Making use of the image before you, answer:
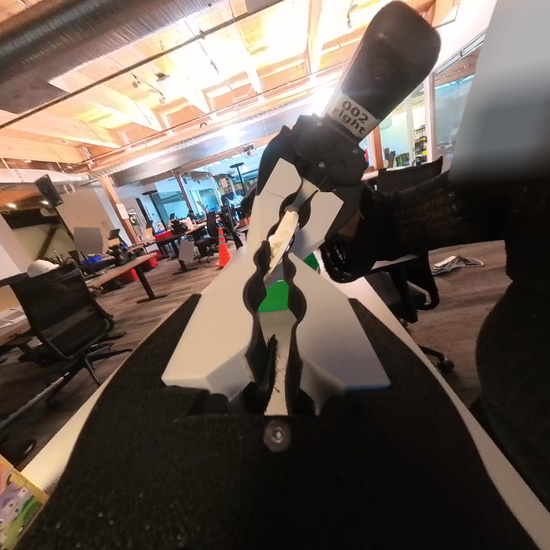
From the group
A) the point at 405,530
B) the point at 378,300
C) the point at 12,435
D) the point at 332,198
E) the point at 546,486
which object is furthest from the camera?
the point at 12,435

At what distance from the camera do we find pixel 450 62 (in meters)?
4.375

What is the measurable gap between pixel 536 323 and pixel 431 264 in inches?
93.86

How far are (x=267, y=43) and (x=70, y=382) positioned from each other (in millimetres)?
5612

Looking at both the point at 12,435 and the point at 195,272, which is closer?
the point at 12,435

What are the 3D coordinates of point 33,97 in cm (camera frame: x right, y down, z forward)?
(-248.3, -182.4, 237.2)

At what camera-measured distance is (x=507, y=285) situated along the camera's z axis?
1.691m

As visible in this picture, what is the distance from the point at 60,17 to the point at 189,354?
3.079 metres

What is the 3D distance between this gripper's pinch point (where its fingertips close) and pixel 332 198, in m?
0.079

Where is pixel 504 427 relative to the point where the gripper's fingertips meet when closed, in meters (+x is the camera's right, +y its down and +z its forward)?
(0.254, 0.184, 0.104)

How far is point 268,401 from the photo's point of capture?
40.1cm

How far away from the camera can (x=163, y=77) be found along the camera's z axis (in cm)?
349.6

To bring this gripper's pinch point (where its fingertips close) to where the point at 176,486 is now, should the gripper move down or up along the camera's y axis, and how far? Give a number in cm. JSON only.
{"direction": "down", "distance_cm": 5.4}

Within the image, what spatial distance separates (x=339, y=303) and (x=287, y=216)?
8.1 centimetres

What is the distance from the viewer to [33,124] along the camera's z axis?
12.730 ft

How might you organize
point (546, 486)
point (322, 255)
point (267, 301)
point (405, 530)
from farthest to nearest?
point (267, 301), point (322, 255), point (546, 486), point (405, 530)

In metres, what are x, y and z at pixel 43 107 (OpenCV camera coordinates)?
(-3.053, -2.213, 3.045)

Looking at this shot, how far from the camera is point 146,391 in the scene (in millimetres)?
61

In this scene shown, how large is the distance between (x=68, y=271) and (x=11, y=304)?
0.752m

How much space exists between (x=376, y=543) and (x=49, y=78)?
3.574 metres

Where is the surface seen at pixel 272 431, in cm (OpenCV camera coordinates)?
(-0.1, 3.5, 5.2)

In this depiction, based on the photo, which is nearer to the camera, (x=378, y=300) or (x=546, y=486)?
(x=546, y=486)

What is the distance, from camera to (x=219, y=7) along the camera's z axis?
2593 millimetres

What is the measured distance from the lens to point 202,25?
2.812 meters

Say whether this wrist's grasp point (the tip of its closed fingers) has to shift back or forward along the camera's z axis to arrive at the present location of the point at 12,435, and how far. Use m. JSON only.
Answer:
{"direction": "forward", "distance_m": 1.539}

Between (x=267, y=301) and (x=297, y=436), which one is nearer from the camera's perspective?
(x=297, y=436)

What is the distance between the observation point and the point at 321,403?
0.070 meters
